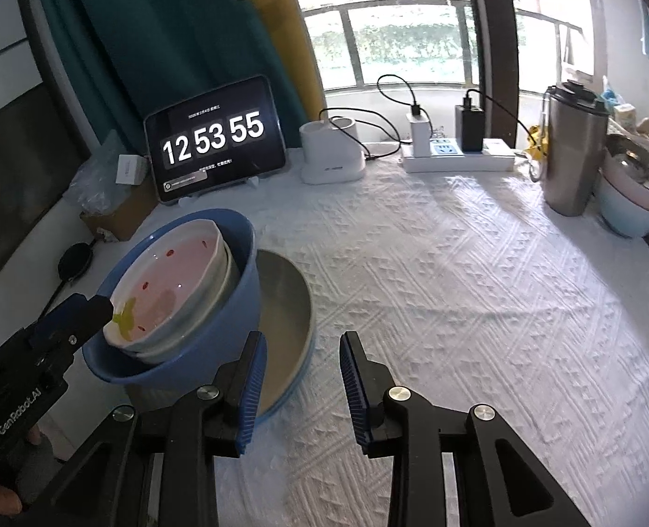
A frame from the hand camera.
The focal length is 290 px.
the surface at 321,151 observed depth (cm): 42.3
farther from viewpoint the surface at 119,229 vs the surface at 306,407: surface at 119,229
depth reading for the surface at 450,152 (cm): 37.8
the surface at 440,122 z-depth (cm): 151.5
